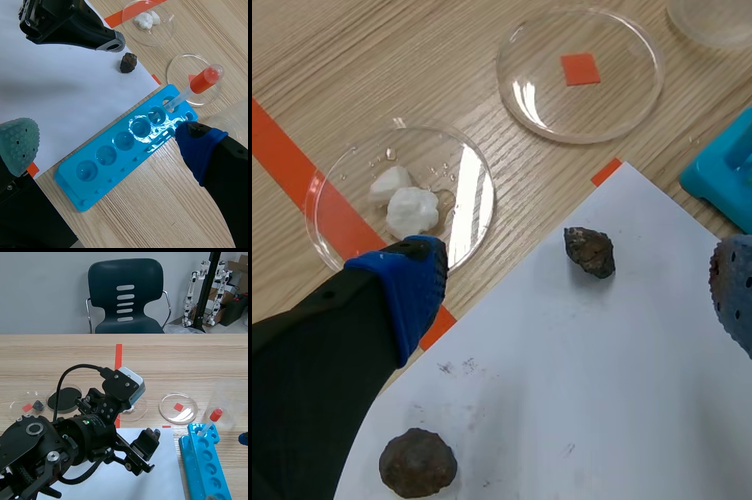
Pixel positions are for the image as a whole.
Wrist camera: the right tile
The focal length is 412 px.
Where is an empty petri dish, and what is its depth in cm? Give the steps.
Position in the image: (580, 73)
Opposite edges: (497, 75), (663, 75)
Size in the image = 663 - 497 = 166 px
True size ≈ 9.4 cm
Distance from the camera = focal length * true size / size in the image = 412 * 9.4 / 166 = 23.3 cm
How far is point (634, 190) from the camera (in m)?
0.209
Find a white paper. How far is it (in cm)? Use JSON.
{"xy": [625, 418], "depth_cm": 17.5}
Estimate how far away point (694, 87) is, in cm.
22.9
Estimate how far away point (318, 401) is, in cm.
7.4
